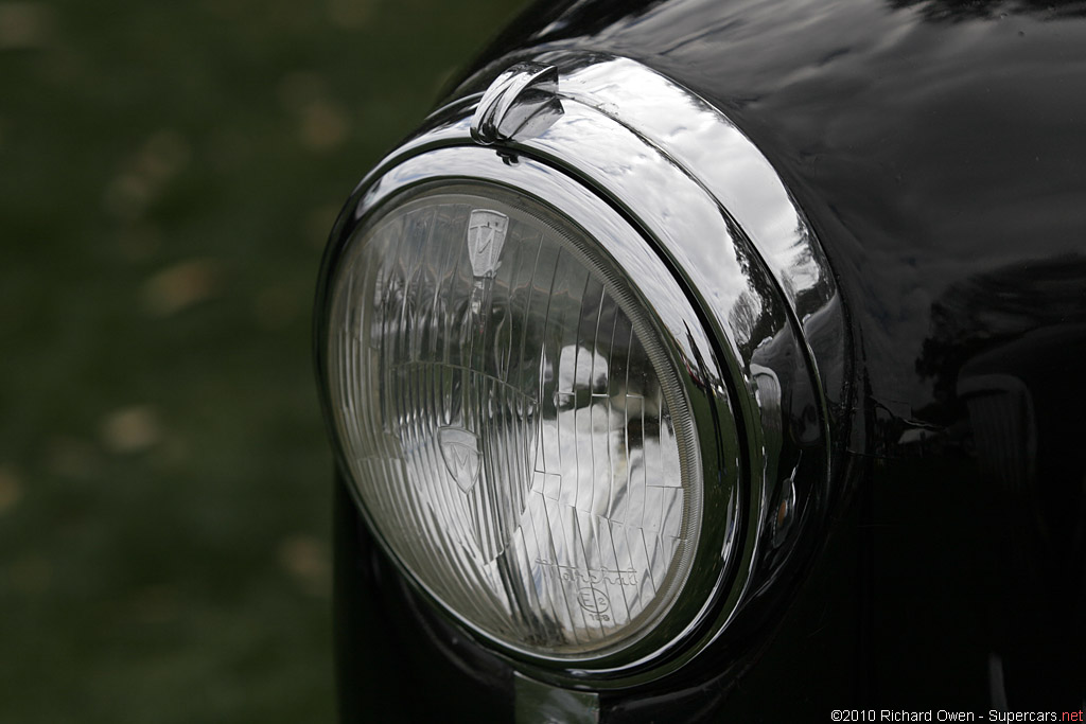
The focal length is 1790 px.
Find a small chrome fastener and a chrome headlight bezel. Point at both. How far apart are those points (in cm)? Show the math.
Small chrome fastener: at (518, 104), depth ≈ 61.8 cm
Chrome headlight bezel: at (689, 308), depth ≈ 58.6 cm
Difference across the image ≈ 9.1 cm
Depth difference = 61.8 - 58.6 = 3.2 cm
Straight-line distance = √(difference across the image² + depth difference²) = √(9.1² + 3.2²) = 9.6 cm
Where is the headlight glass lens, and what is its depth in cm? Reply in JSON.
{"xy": [513, 421], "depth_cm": 64.3}
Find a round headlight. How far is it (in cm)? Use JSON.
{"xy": [581, 368], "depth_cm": 61.7}
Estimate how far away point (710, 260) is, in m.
0.59
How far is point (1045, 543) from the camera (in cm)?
59.4
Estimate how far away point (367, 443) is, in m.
0.72
